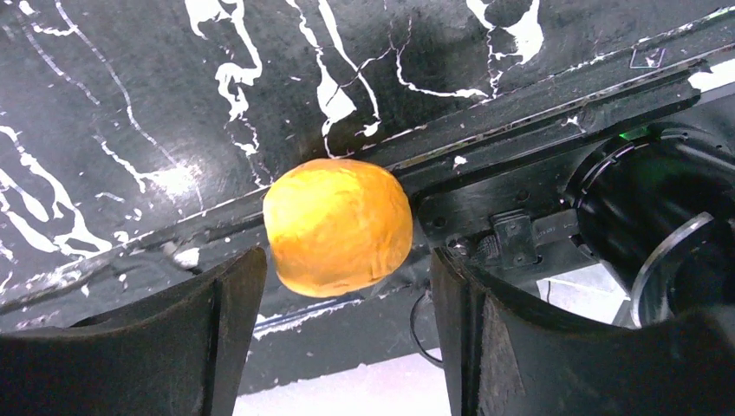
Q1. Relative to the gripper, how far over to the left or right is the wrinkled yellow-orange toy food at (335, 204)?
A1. Left: 3 mm.

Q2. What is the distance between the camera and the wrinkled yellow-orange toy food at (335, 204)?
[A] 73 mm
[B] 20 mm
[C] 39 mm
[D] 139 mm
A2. D

